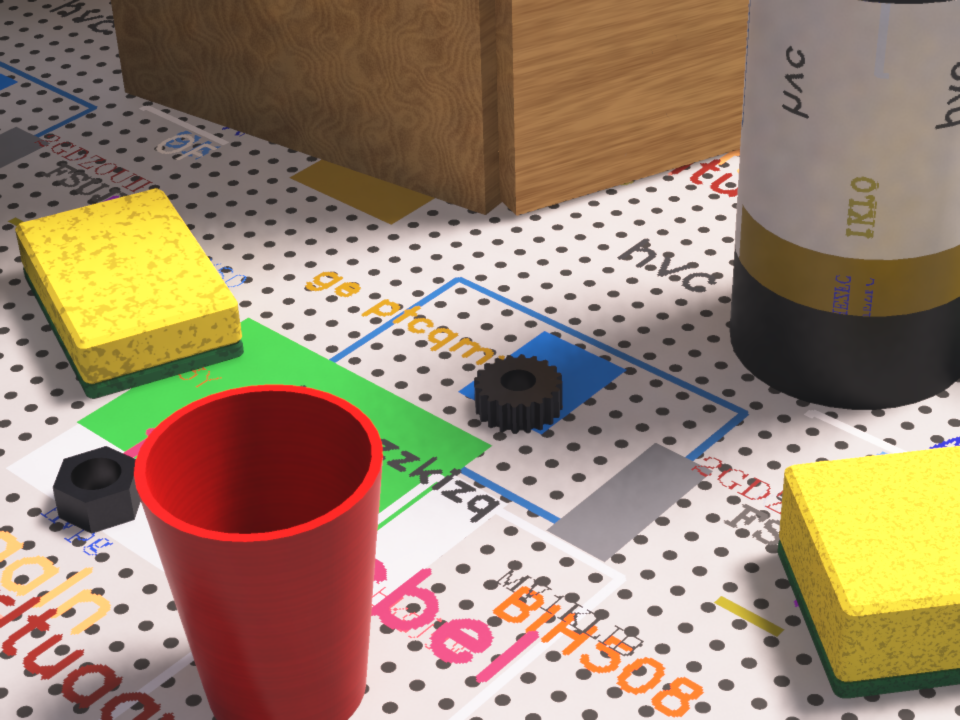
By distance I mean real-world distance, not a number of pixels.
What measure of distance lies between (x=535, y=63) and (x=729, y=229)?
0.104m

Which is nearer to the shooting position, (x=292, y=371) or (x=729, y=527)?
(x=729, y=527)

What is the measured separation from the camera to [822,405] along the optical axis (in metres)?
0.672

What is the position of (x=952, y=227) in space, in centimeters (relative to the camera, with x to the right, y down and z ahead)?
(15.6, -4.4, 63.1)

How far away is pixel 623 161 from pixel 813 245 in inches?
6.43

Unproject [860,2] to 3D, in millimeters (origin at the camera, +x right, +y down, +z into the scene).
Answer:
(116, -109, 581)

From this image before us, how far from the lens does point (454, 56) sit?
0.745 metres

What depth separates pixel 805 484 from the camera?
58.2 centimetres

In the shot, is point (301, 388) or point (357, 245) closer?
point (301, 388)

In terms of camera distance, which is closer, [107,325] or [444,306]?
[107,325]

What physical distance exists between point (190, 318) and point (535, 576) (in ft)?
0.550

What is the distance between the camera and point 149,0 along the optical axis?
832 mm

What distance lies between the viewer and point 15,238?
776mm

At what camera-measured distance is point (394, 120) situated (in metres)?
0.782

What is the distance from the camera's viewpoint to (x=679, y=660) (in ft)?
1.881

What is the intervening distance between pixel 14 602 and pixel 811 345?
279mm

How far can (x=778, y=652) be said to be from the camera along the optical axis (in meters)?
0.575

